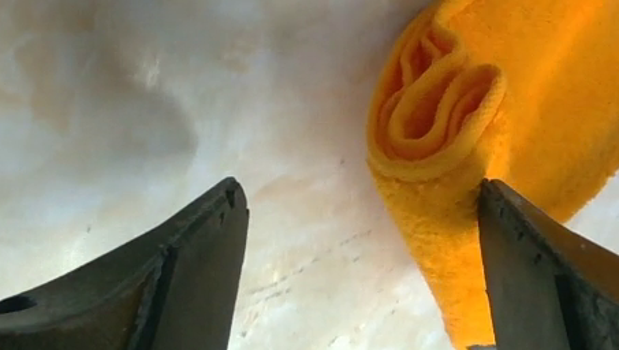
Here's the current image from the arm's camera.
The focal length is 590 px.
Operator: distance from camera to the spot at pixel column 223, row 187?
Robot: about 5.4 in
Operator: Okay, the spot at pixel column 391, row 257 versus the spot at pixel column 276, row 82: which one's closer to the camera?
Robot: the spot at pixel column 276, row 82
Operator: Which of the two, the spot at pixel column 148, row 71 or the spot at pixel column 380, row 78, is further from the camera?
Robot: the spot at pixel column 380, row 78
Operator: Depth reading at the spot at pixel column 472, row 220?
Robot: about 6.4 in
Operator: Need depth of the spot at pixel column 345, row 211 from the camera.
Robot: about 8.2 in
